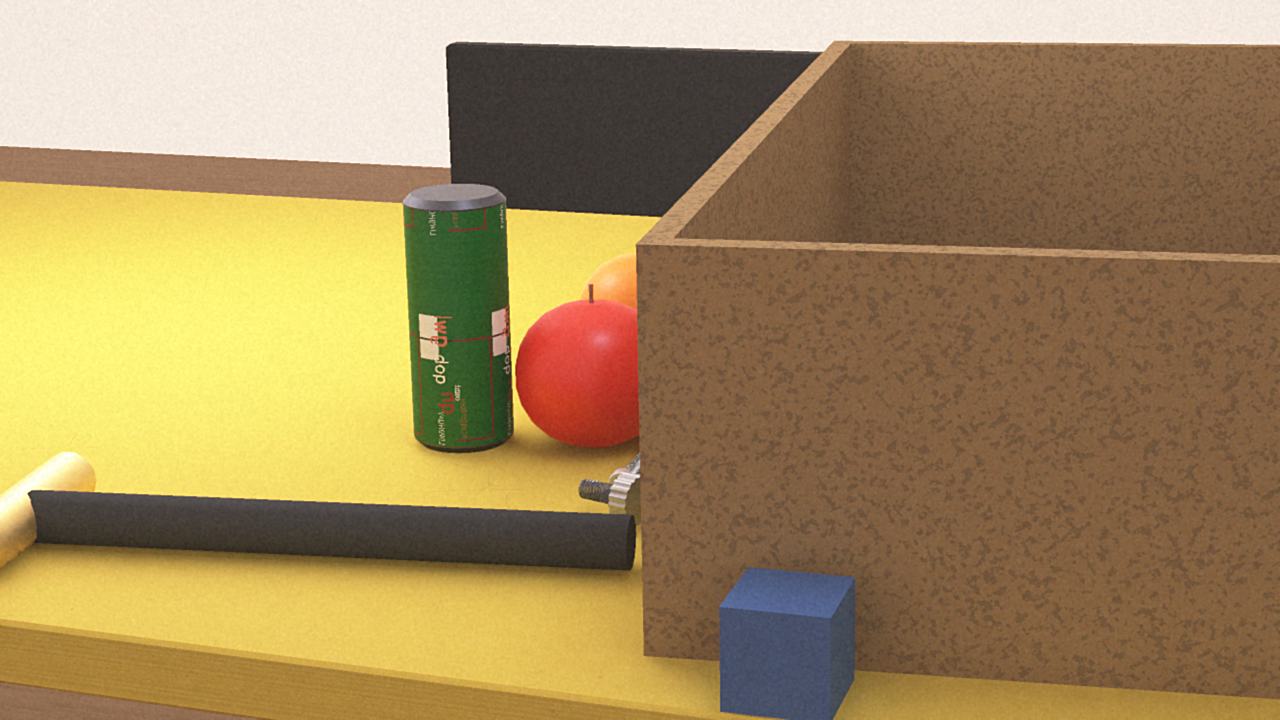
**I want to know how far the bolt at column 615, row 494 is from the camera. Give it in centimetres.**
Approximately 102.9 centimetres.

**Depth estimate for the can at column 459, row 317, please. Give it in centimetres.**
Its depth is about 112.4 centimetres.

**Compute the depth difference, the hammer at column 301, row 525 minus the block at column 787, row 644. Give it in centimetres.**
The hammer at column 301, row 525 is farther by 17.1 centimetres.

**How much more remote from the camera is the point at column 912, row 199 than the point at column 1197, row 659 (centimetres)?**
57.2 centimetres more distance.

